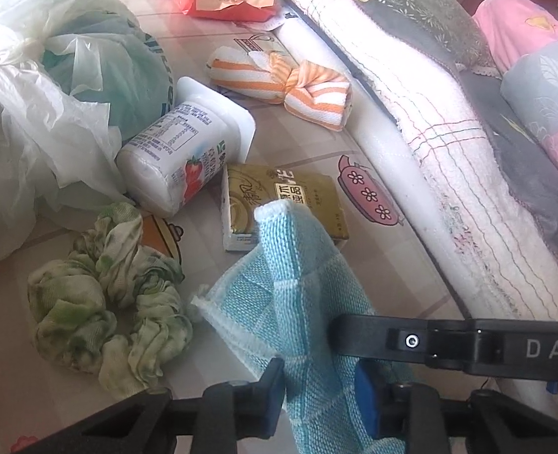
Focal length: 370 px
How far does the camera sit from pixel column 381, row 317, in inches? 5.0 in
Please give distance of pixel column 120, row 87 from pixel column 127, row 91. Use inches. 0.2 in
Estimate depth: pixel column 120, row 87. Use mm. 181 mm
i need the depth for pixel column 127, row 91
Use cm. 18.4 cm
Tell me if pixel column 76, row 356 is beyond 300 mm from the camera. No
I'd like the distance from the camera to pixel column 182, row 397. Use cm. 16.1 cm
